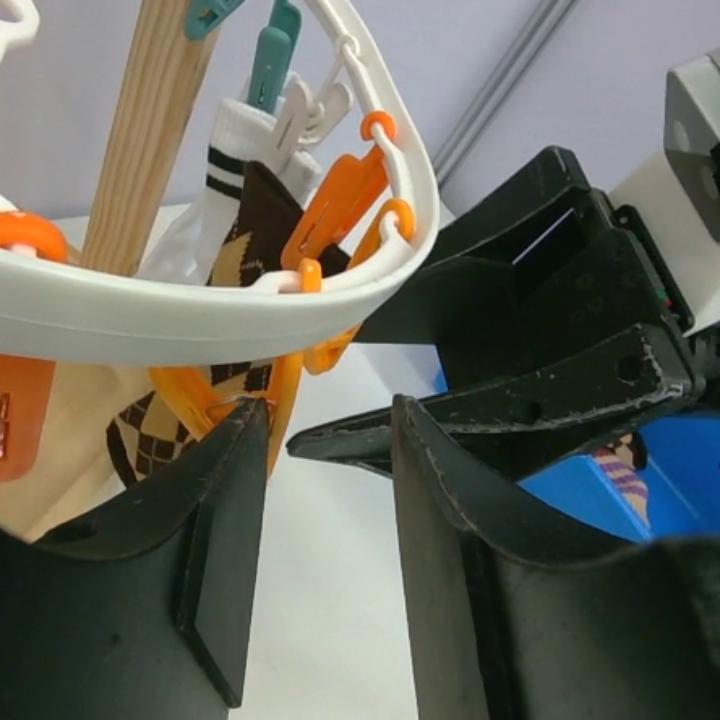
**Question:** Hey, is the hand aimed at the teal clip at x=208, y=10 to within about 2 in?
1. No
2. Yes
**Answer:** 1

